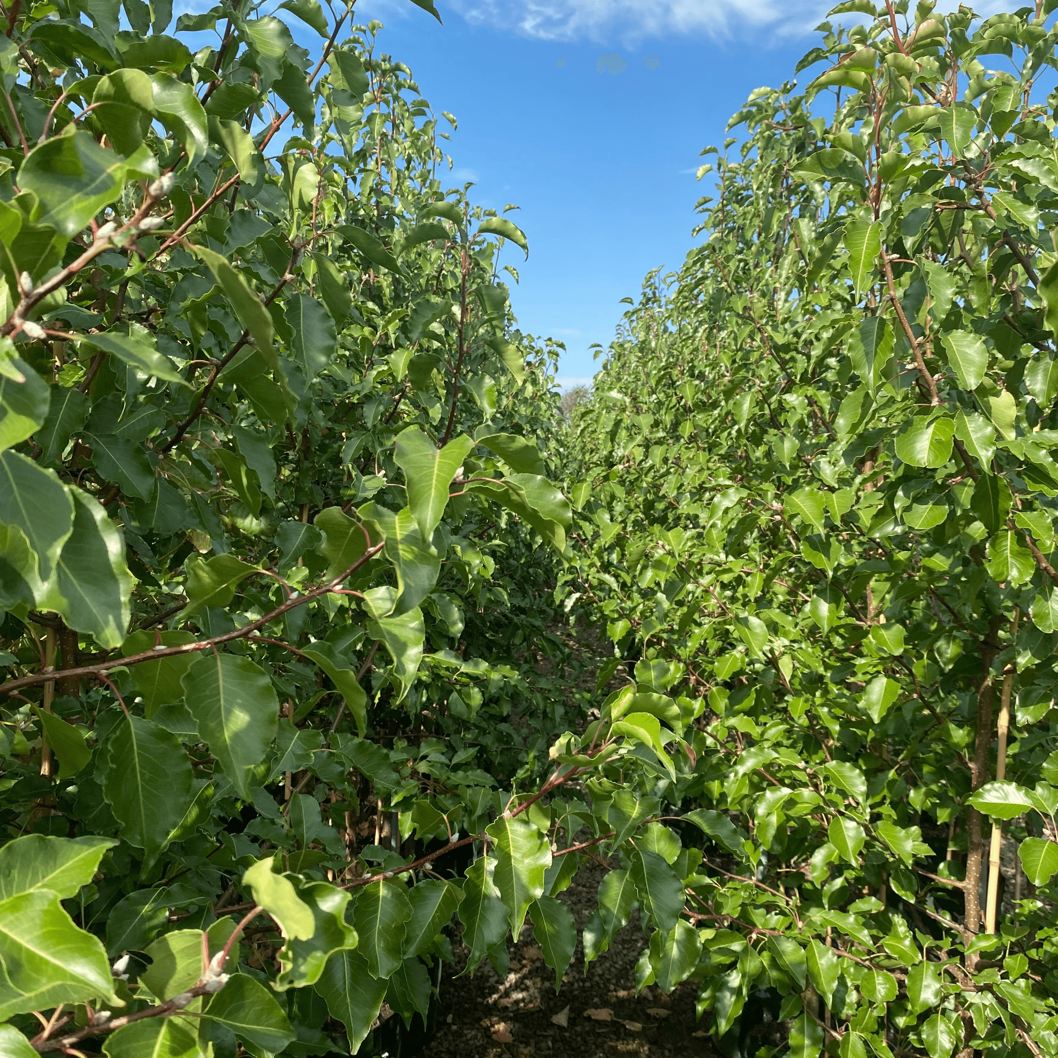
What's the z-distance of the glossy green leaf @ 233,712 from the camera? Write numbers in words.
Fifty-four centimetres
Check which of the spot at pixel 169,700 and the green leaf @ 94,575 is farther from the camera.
The spot at pixel 169,700
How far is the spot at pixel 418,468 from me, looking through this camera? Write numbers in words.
Fifty-five centimetres
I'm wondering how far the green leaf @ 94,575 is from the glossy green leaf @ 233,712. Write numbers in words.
Eleven centimetres
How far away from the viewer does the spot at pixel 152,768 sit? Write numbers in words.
Fifty-eight centimetres
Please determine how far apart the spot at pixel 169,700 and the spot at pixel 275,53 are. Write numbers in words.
Forty-four centimetres
